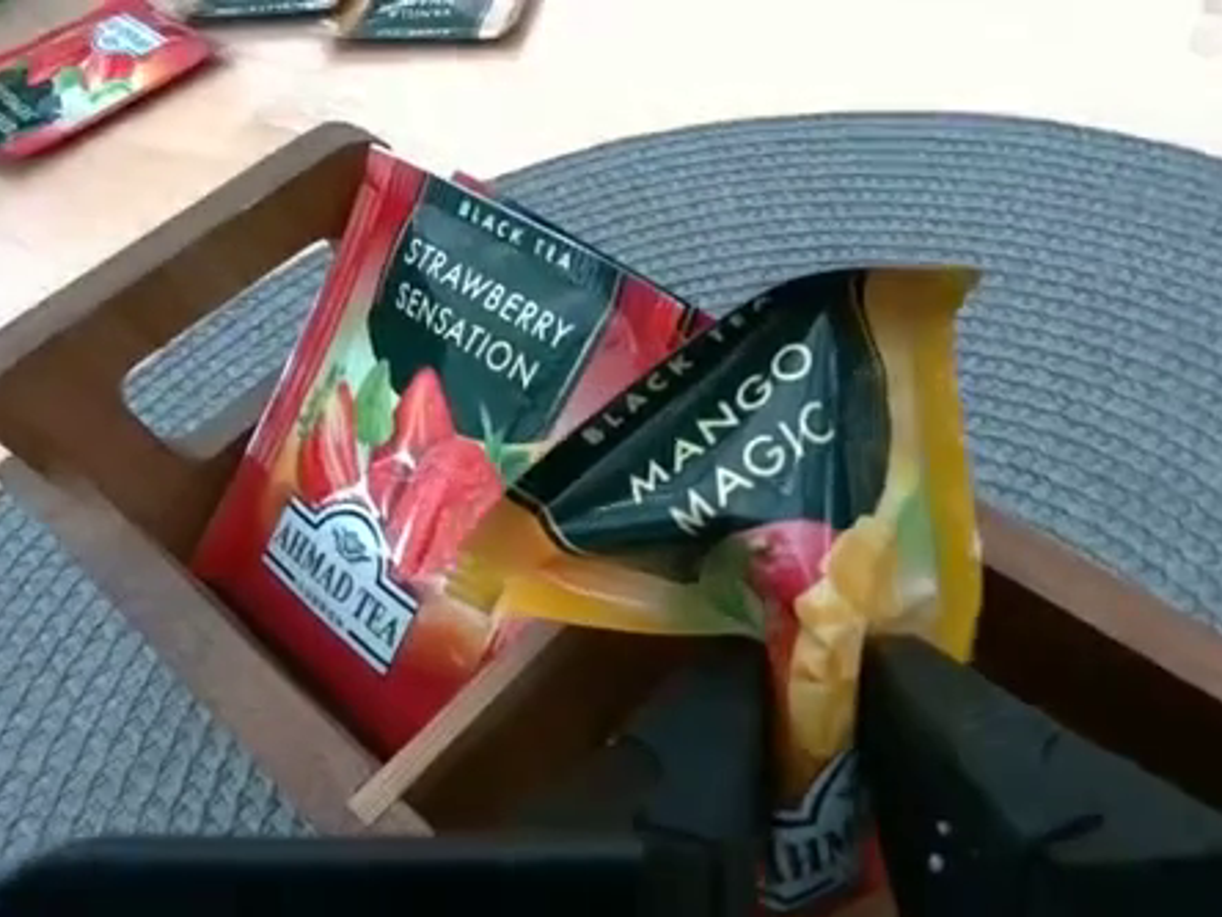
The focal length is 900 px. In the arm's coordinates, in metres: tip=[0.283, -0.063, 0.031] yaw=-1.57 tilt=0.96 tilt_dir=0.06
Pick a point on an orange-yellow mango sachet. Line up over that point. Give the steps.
Orange-yellow mango sachet: at (788, 483)
Going straight down, the gripper lands at: (813, 654)
Gap right in the image ≈ -0.002 m
Gap up in the image ≈ 0.006 m
Image right, in the arm's axes = (cos(yaw), sin(yaw)) = (cos(-1.57), sin(-1.57)) = (0.001, -1.000)
Image up, in the arm's axes = (-sin(yaw), cos(yaw)) = (1.000, 0.001)
Move = gap right · image right + gap up · image up = -0.002 · (0.001, -1.000) + 0.006 · (1.000, 0.001) = (0.006, 0.002) m
Target = tip + move = (0.283, -0.063) + (0.006, 0.002) = (0.289, -0.061) m
Distance to move = √(0.006² + 0.002²) = 0.006 m
Lined up already (within 0.02 m)? 0.006 < 0.02, so yes
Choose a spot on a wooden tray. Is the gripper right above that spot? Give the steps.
Wooden tray: at (130, 348)
Going straight down, the gripper lands at: (813, 654)
Gap right in the image ≈ -0.093 m
Gap up in the image ≈ 0.041 m
Image right, in the arm's axes = (cos(yaw), sin(yaw)) = (cos(-1.57), sin(-1.57)) = (0.001, -1.000)
Image up, in the arm's axes = (-sin(yaw), cos(yaw)) = (1.000, 0.001)
Move = gap right · image right + gap up · image up = -0.093 · (0.001, -1.000) + 0.041 · (1.000, 0.001) = (0.041, 0.093) m
Target = tip + move = (0.283, -0.063) + (0.041, 0.093) = (0.324, 0.030) m
Distance to move = √(0.041² + 0.093²) = 0.102 m
Lined up (within 0.02 m)? 0.102 ≥ 0.02, so no
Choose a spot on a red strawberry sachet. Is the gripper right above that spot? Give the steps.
Red strawberry sachet: at (405, 414)
Going straight down, the gripper lands at: (813, 654)
Gap right in the image ≈ -0.054 m
Gap up in the image ≈ 0.033 m
Image right, in the arm's axes = (cos(yaw), sin(yaw)) = (cos(-1.57), sin(-1.57)) = (0.001, -1.000)
Image up, in the arm's axes = (-sin(yaw), cos(yaw)) = (1.000, 0.001)
Move = gap right · image right + gap up · image up = -0.054 · (0.001, -1.000) + 0.033 · (1.000, 0.001) = (0.033, 0.054) m
Target = tip + move = (0.283, -0.063) + (0.033, 0.054) = (0.316, -0.009) m
Distance to move = √(0.033² + 0.054²) = 0.063 m
Lined up (within 0.02 m)? 0.063 ≥ 0.02, so no
